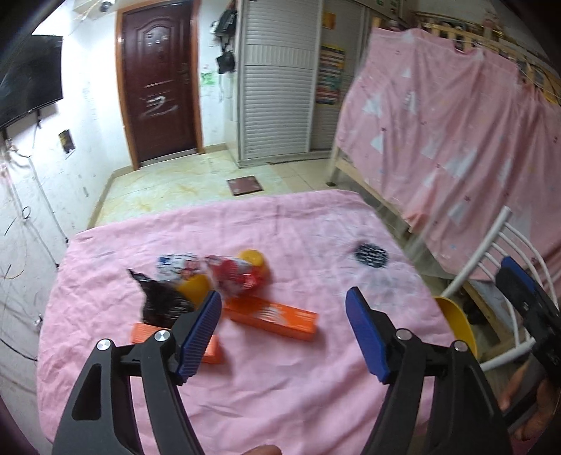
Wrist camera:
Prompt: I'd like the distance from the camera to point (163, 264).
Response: 21.6 centimetres

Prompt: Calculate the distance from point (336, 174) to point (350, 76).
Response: 122.5 centimetres

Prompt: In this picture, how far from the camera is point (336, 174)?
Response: 182.1 centimetres

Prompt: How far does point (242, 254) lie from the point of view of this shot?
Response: 25.7 centimetres

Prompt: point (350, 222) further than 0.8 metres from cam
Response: no

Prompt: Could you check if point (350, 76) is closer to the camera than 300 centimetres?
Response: yes

